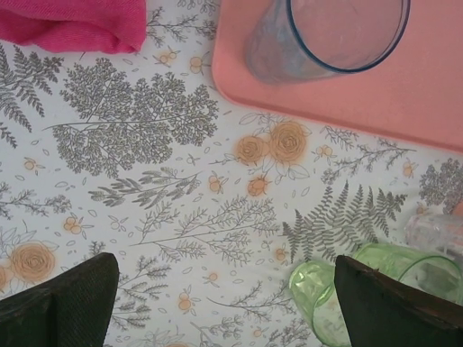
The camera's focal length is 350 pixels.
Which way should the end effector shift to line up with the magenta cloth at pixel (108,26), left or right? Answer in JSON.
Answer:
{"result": "left"}
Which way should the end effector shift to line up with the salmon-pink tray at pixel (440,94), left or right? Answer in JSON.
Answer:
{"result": "right"}
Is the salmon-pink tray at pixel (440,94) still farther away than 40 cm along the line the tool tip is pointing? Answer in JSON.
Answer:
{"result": false}
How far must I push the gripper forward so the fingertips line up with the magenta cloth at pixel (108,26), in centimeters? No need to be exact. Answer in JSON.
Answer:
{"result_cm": 23}
